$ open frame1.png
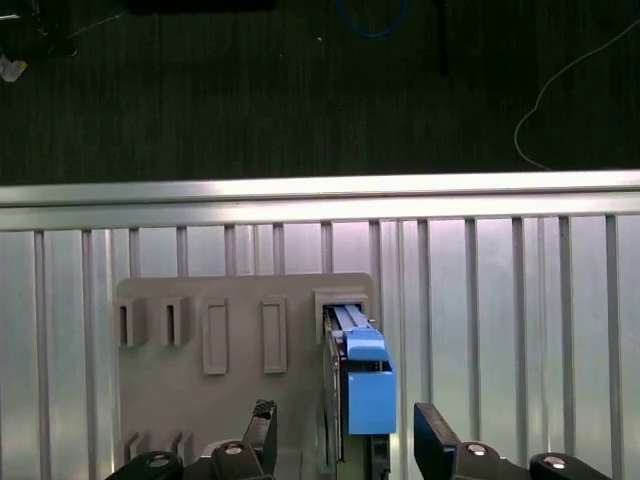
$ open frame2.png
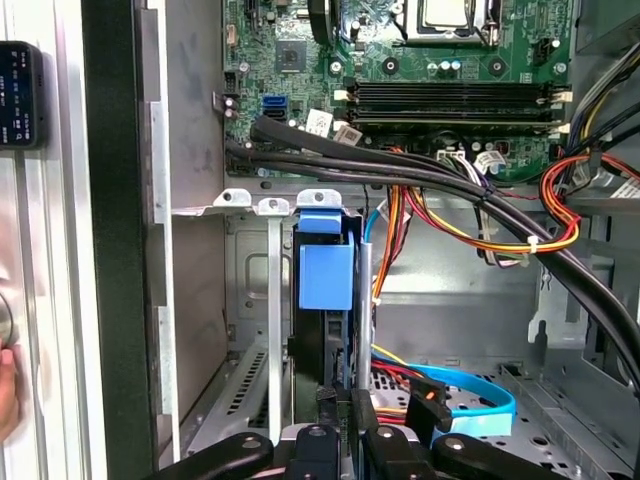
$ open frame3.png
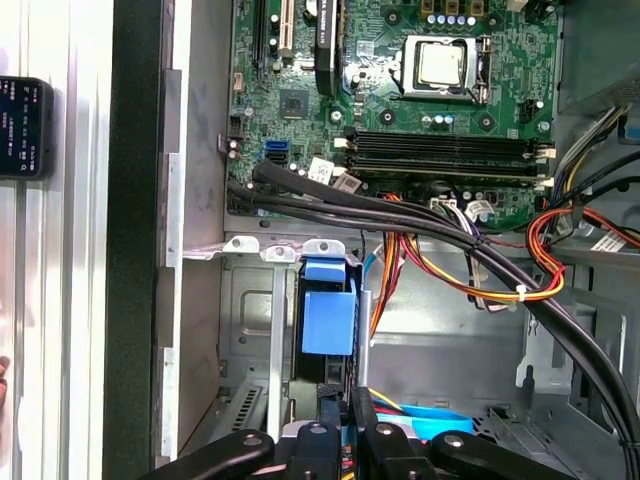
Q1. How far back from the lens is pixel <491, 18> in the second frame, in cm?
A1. approx. 26.9 cm

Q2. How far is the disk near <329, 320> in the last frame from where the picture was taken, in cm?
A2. approx. 16.3 cm

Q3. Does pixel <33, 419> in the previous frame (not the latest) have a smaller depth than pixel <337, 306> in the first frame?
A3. no

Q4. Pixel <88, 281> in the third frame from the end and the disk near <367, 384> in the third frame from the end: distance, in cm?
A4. approx. 26.4 cm

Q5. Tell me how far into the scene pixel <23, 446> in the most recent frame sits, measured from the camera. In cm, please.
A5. approx. 33.0 cm

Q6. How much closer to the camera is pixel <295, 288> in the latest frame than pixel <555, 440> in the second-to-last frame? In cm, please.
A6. 5.1 cm

